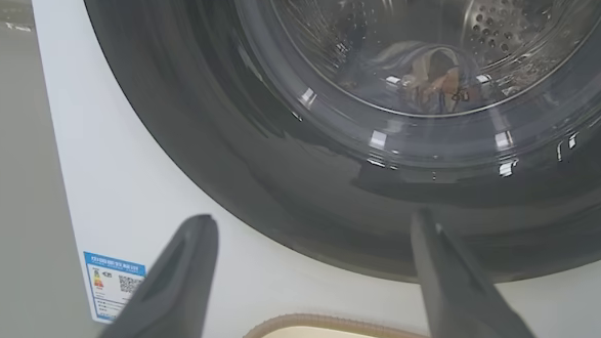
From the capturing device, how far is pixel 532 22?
0.326 m

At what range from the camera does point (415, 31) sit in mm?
350

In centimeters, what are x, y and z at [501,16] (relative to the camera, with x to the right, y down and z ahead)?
(13.9, -10.5, 33.0)

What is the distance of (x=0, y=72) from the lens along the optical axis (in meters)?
1.026

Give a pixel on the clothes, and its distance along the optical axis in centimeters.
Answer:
(436, 81), 36.6 centimeters

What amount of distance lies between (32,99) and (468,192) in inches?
34.63

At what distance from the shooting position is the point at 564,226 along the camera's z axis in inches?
13.99

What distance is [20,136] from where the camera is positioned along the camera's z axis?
0.865 m

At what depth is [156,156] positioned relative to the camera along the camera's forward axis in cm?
42.7

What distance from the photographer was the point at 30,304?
615mm

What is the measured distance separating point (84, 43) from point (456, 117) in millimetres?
289

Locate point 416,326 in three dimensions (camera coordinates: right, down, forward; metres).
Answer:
(0.113, 0.154, 0.486)

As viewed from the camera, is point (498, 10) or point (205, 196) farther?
point (205, 196)

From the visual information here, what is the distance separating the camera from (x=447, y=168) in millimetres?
378

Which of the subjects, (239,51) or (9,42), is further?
(9,42)

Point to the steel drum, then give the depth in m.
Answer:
(512, 2), 0.322 m

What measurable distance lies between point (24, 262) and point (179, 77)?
454 mm

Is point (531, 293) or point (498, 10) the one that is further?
point (531, 293)

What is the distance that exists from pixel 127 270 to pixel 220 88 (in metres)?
0.259
